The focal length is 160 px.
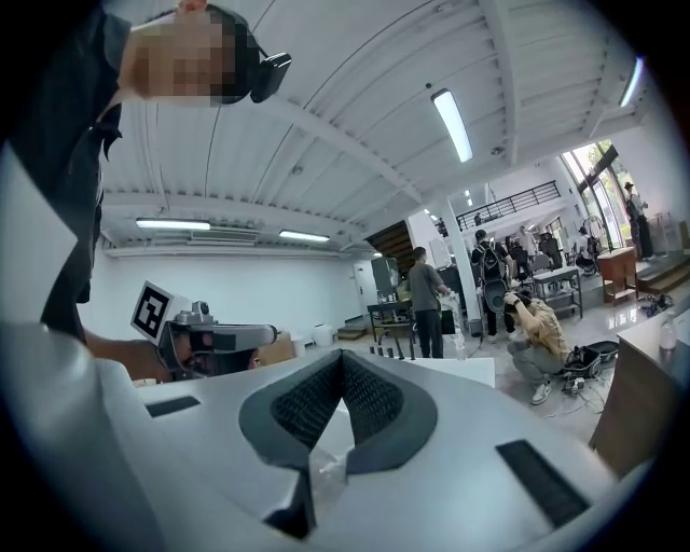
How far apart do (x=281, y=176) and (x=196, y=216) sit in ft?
5.824

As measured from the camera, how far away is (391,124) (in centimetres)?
144.0

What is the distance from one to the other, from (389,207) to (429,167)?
4.396 ft

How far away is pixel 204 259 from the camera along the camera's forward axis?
292.7 centimetres

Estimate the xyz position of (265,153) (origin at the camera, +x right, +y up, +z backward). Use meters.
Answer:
(-0.927, 1.388, -1.543)

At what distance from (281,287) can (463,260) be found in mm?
4135

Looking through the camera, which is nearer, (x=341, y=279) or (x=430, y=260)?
(x=430, y=260)

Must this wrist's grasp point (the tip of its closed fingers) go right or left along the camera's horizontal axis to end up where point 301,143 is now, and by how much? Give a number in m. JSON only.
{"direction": "left", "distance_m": 0.494}

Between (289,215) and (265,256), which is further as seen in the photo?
(265,256)

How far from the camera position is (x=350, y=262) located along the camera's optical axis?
595.9 cm

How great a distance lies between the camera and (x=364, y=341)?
3710 mm

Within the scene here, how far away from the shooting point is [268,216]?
2563mm

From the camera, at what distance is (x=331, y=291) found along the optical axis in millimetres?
5113

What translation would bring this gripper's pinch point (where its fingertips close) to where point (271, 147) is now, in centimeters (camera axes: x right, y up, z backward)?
(-83.0, 147.1, -137.4)

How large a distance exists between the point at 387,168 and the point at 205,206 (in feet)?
8.952

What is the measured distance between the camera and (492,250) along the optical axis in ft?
5.888

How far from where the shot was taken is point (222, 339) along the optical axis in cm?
15.6

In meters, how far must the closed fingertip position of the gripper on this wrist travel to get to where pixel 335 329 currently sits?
5.121

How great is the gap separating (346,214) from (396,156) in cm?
167.8

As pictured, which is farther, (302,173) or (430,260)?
(430,260)

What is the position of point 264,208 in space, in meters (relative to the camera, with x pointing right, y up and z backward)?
(-1.371, 1.090, -2.509)

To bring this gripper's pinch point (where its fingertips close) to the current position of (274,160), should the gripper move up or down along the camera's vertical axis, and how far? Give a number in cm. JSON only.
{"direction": "up", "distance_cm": 143.4}

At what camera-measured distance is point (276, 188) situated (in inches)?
86.45

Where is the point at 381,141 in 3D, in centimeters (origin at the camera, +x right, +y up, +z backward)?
(44.7, 163.9, -169.8)

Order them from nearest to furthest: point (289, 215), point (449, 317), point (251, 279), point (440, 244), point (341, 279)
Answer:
point (449, 317), point (289, 215), point (251, 279), point (440, 244), point (341, 279)

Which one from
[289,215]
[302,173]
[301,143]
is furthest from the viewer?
[289,215]

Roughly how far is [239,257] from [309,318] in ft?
8.006
